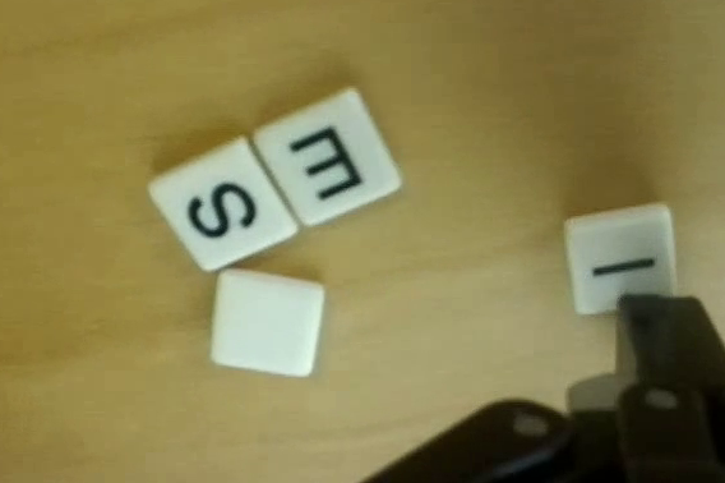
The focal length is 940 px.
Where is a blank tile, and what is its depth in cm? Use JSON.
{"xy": [268, 323], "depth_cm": 17.0}
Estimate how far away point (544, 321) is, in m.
0.178
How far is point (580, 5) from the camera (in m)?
0.149
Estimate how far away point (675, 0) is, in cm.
14.9
